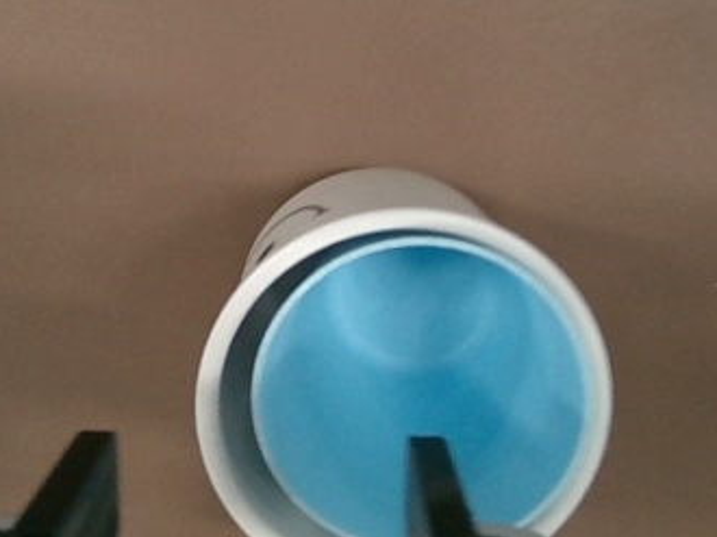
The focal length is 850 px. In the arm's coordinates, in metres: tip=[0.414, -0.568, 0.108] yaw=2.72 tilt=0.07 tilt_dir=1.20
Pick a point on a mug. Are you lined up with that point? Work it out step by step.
Mug: pixel (266, 485)
Spot straight below the gripper: (268, 427)
Gap right in the picture: about -0.001 m
Gap up in the picture: about -0.012 m
Picture right, in the arm's axes = (cos(yaw), sin(yaw)) = (cos(2.72), sin(2.72)) = (-0.912, 0.409)
Picture up, in the arm's axes = (-sin(yaw), cos(yaw)) = (-0.409, -0.912)
Move = gap right * picture right + gap up * picture up = -0.001 * (-0.912, 0.409) + (-0.012) * (-0.409, -0.912) = (0.006, 0.011) m
New position = tip + move = (0.414, -0.568) + (0.006, 0.011) = (0.420, -0.557) m
Length of the move = sqrt(0.006^2 + 0.011^2) = 0.013 m
Lined up (within 0.02 m)? 0.013 < 0.02, so yes
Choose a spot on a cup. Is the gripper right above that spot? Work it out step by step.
Cup: pixel (416, 388)
Spot straight below the gripper: (268, 427)
Gap right in the picture: about 0.041 m
Gap up in the picture: about -0.013 m, ignoring height (the point only appears above the landing spot because of the viewpoint)
Picture right, in the arm's axes = (cos(yaw), sin(yaw)) = (cos(2.72), sin(2.72)) = (-0.912, 0.409)
Picture up, in the arm's axes = (-sin(yaw), cos(yaw)) = (-0.409, -0.912)
Move = gap right * picture right + gap up * picture up = 0.041 * (-0.912, 0.409) + (-0.013) * (-0.409, -0.912) = (-0.032, 0.029) m
New position = tip + move = (0.414, -0.568) + (-0.032, 0.029) = (0.382, -0.539) m
Length of the move = sqrt((-0.032)^2 + 0.029^2) = 0.043 m
Lined up (within 0.02 m)? 0.043 >= 0.02, so no
